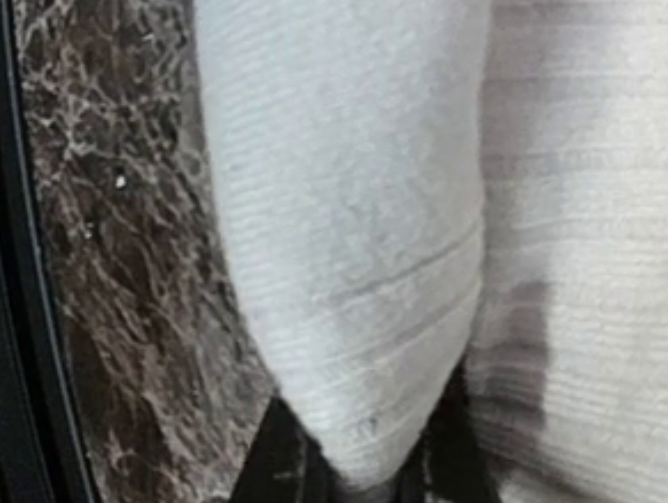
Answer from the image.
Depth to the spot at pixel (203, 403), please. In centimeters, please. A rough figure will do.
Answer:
12
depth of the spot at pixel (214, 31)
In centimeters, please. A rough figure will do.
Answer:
7
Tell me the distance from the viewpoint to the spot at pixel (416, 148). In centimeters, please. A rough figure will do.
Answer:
7
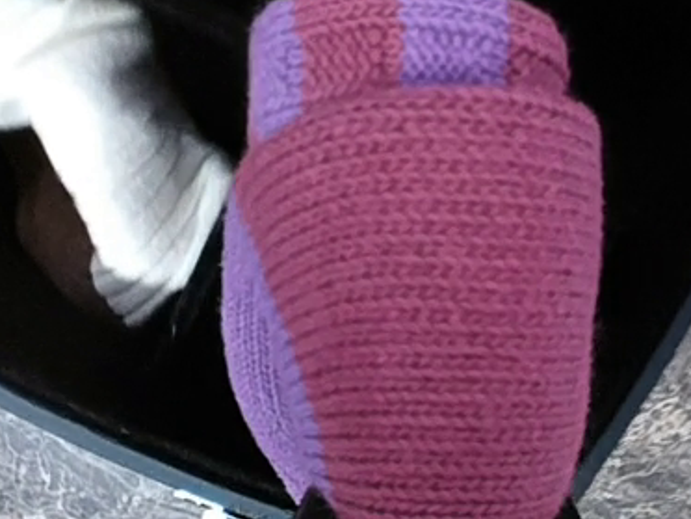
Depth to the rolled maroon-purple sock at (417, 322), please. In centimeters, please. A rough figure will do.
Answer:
6
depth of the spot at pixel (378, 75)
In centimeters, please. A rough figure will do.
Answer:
6
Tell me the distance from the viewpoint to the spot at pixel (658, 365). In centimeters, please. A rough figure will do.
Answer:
12
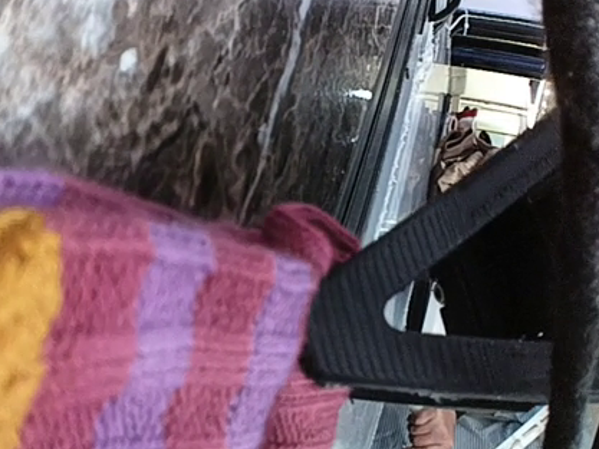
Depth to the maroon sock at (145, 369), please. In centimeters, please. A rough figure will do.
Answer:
5
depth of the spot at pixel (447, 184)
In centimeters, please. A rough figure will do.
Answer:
62
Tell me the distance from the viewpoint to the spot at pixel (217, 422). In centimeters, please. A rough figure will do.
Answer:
6
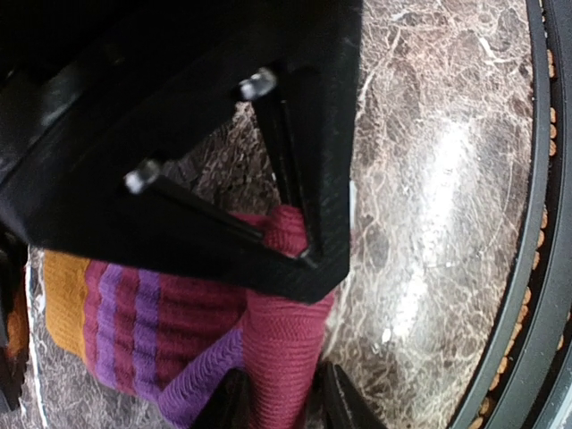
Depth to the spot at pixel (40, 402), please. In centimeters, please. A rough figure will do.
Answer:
12
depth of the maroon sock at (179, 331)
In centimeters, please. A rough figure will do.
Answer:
10
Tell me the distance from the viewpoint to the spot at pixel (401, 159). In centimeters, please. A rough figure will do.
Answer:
11
